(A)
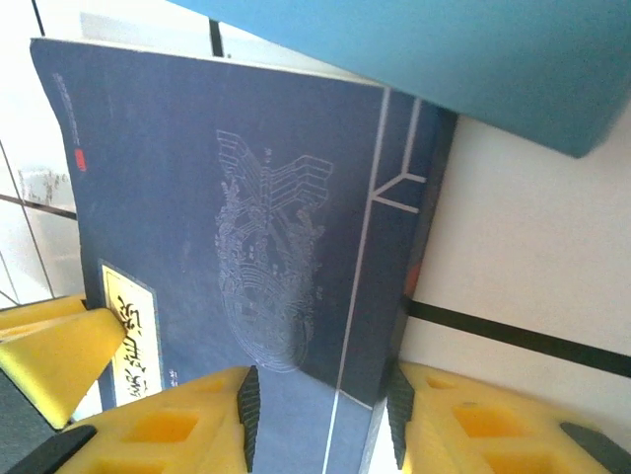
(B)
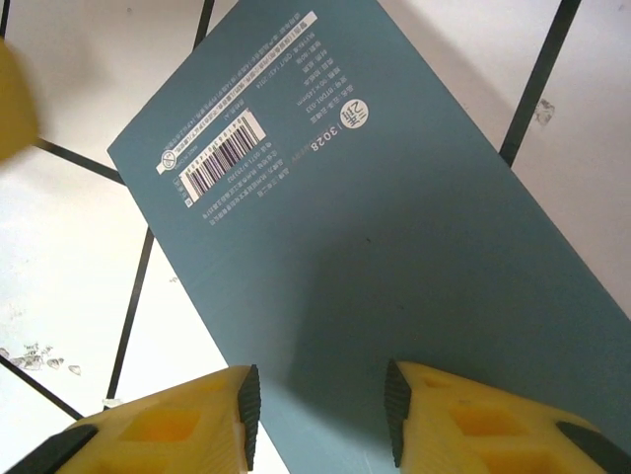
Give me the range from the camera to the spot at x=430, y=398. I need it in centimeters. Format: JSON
{"result_cm": 7.1}
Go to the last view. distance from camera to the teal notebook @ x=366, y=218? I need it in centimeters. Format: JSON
{"result_cm": 9.6}
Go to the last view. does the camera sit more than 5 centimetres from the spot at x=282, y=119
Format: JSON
{"result": true}
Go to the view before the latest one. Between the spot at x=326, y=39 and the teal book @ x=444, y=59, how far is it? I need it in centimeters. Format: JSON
{"result_cm": 2.0}
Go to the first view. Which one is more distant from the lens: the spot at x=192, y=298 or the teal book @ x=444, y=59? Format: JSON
{"result": "spot at x=192, y=298"}
